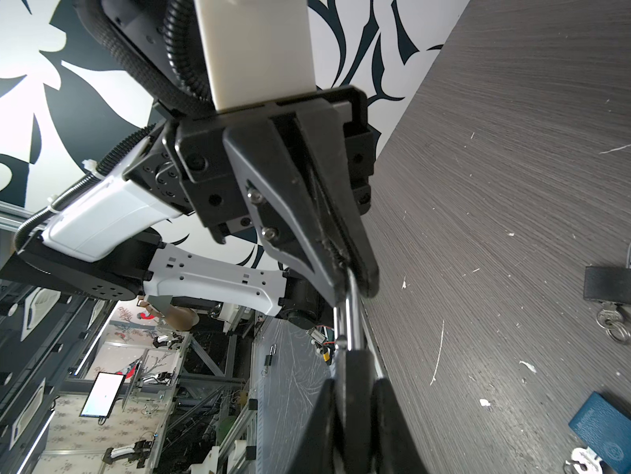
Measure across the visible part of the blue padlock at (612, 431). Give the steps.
Actual span ≈ 3.3 cm
Edges: (595, 453), (624, 416)
Span in the image = sqrt((624 - 595)^2 + (453 - 416)^2) = 47 px
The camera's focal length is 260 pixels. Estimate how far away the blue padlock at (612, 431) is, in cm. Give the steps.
Depth = focal length * actual span / span in the image = 260 * 3.3 / 47 = 18.3 cm
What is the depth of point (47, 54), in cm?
46.2
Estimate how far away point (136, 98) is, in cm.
52.2
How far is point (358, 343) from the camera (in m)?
0.083
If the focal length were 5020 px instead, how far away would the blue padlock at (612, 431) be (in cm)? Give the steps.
Depth = focal length * actual span / span in the image = 5020 * 3.3 / 47 = 352.5 cm
